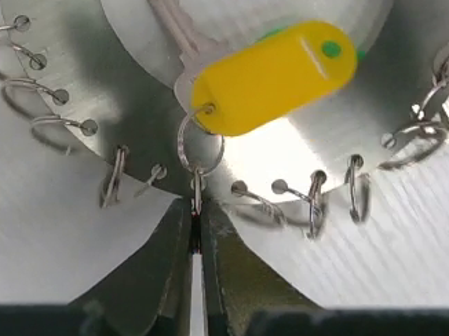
Question: True or false: from the camera, it is false that the silver key at (197, 48) is left of the yellow key at (307, 62)?
Answer: false

Question: If you removed whichever of the silver key at (197, 48) or the yellow key at (307, 62) is further right in the image, which would remain?
Answer: the silver key

